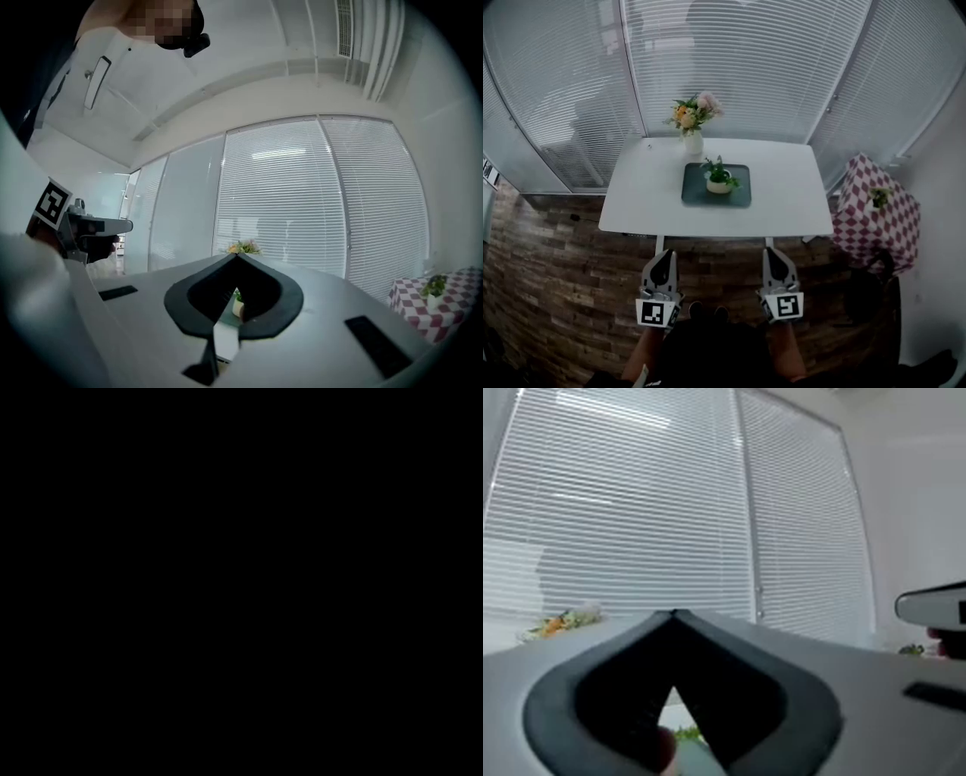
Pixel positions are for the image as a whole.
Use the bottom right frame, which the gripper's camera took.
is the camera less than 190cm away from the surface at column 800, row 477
Yes
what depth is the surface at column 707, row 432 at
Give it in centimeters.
105.8cm
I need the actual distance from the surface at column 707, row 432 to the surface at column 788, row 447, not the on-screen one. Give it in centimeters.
54.3cm
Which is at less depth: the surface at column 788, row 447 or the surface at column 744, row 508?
The surface at column 744, row 508
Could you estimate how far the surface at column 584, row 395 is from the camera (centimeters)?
73.1cm
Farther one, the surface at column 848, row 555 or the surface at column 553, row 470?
The surface at column 848, row 555
